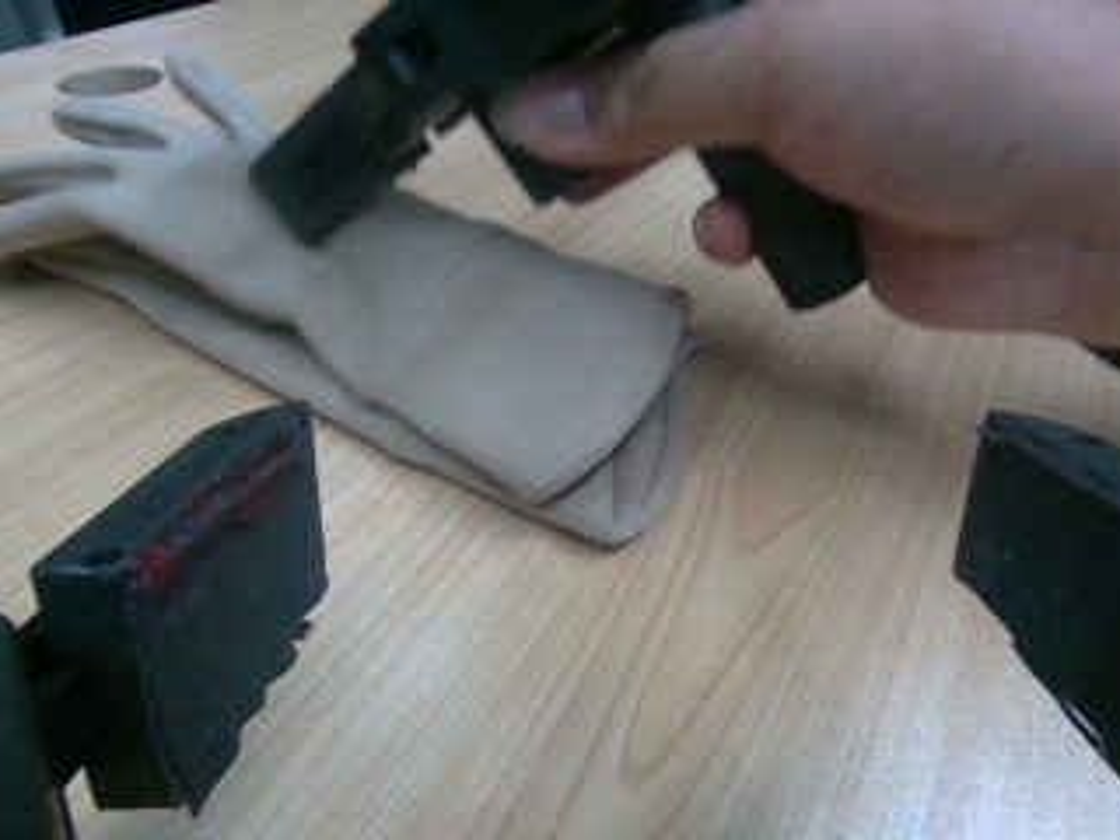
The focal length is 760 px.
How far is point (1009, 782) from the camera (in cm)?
13.4
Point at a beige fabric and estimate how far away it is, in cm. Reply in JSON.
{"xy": [491, 355], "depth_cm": 18.6}
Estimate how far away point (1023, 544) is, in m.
0.08
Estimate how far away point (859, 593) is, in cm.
16.4
